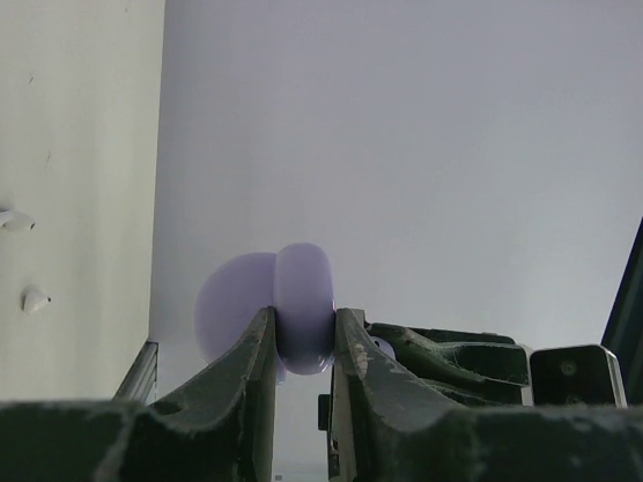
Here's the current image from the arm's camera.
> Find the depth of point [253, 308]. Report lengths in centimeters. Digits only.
15.9
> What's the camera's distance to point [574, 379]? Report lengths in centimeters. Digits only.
24.9
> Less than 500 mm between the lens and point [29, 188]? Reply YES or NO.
YES
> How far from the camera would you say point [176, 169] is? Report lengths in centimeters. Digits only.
75.3
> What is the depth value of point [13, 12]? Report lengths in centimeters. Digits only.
26.5
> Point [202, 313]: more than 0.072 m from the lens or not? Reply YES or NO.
YES
